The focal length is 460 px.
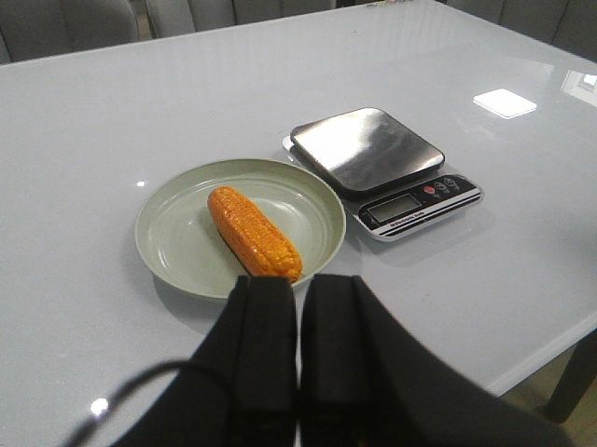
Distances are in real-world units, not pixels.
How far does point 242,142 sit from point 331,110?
151mm

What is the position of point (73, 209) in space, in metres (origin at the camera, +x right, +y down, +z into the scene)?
(-0.239, 0.007, 0.488)

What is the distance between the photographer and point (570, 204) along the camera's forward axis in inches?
20.22

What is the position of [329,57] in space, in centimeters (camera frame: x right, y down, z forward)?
(5.4, -25.8, 81.3)

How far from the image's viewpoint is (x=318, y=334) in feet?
0.30

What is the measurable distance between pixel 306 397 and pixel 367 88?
68.5cm

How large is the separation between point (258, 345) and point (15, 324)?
1.235 ft

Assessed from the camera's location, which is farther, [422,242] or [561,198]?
[561,198]

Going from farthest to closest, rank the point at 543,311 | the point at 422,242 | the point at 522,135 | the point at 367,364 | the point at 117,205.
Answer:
the point at 522,135 → the point at 117,205 → the point at 422,242 → the point at 543,311 → the point at 367,364

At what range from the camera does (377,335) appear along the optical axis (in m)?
0.09

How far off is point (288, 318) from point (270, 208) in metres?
0.39

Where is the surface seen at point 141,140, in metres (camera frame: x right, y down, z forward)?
(-0.204, -0.081, 0.594)

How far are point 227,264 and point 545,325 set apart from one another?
0.28 m

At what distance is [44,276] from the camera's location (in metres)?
0.42

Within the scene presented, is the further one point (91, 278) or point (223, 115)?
point (223, 115)

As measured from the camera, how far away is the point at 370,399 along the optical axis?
3.09 inches

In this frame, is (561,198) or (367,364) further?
(561,198)

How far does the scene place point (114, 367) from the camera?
351mm

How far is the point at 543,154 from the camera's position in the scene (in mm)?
590

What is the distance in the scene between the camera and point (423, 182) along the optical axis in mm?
493

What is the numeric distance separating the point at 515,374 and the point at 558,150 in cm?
35.7

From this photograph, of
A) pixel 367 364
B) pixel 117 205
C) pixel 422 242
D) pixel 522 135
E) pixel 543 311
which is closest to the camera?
pixel 367 364

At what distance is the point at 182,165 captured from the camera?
55.5 cm
